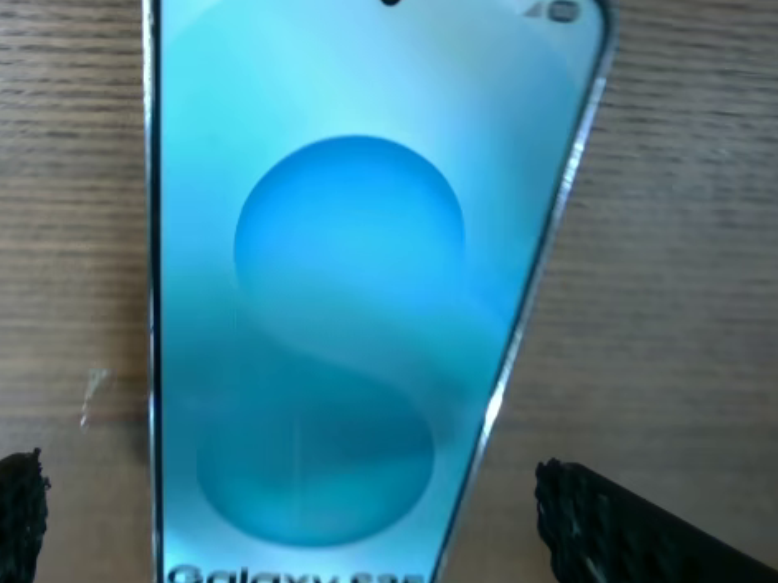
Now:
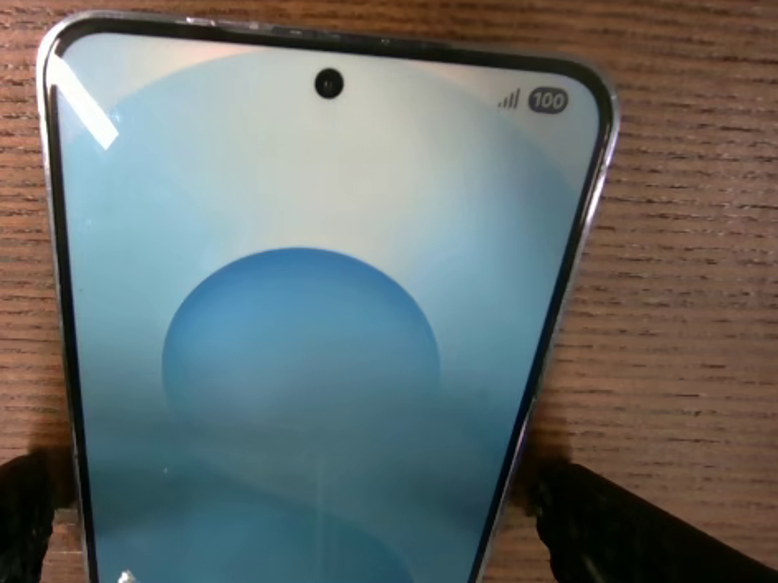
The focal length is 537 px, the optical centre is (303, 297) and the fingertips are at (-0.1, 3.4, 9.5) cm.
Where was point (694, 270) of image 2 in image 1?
[665, 165]
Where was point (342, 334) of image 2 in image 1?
[390, 212]
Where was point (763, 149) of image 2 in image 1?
[723, 63]
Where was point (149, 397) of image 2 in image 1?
[224, 268]
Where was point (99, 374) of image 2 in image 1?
[179, 249]
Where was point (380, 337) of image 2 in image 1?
[419, 216]
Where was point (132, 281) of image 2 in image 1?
[217, 163]
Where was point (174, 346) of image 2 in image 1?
[245, 224]
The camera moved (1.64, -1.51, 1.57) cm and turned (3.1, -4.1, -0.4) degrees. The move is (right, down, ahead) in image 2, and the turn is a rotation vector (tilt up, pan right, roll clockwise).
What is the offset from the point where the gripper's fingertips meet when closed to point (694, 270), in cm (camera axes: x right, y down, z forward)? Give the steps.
Same point in image 1: (665, 165)
Lens distortion: small
Corrected for the turn = (665, 165) rotated by (-3.1, 4.1, 0.4) degrees = (720, 192)
Parallax in y = 192 - 270 = -78 px
Pixels from centre = 192 - 297 = -105 px
Depth = (focal length * move down - pixels from centre * move ahead) / parallax = (537 * (-1.51) - (-105) * 1.57) / (-78) = (-810.87 - (-164.85)) / (-78) = -646.02 / (-78) = 8.3 cm
Right of the camera = (x - centre x) * depth / focal length = (694 - 303) * 8.3 / 537 = 6.0 cm
Down from the camera = (y - centre y) * depth / focal length = (270 - 297) * 8.3 / 537 = -0.4 cm
From the fingertips = (right, down, depth) - fingertips = (6.0, -0.4, 8.3) - (-0.1, 3.4, 9.5) = (6.1, -3.8, -1.2) cm
Would closing now pinch that exact spot? no
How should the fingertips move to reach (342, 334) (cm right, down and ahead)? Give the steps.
Same point in image 1: (390, 212)
Lens distortion: small
Corrected for the turn = (390, 212) rotated by (-3.1, 4.1, 0.4) degrees = (430, 241)
Parallax in y = 241 - 334 = -93 px
Pixels from centre = 241 - 297 = -56 px
Depth = (focal length * move down - pixels from centre * move ahead) / parallax = (537 * (-1.51) - (-56) * 1.57) / (-93) = (-810.87 - (-87.92)) / (-93) = -722.95 / (-93) = 7.8 cm
Right of the camera = (x - centre x) * depth / focal length = (342 - 303) * 7.8 / 537 = 0.6 cm
Down from the camera = (y - centre y) * depth / focal length = (334 - 297) * 7.8 / 537 = 0.5 cm
From the fingertips = (right, down, depth) - fingertips = (0.6, 0.5, 7.8) - (-0.1, 3.4, 9.5) = (0.7, -2.9, -1.7) cm
Would closing now pinch that exact spot? no
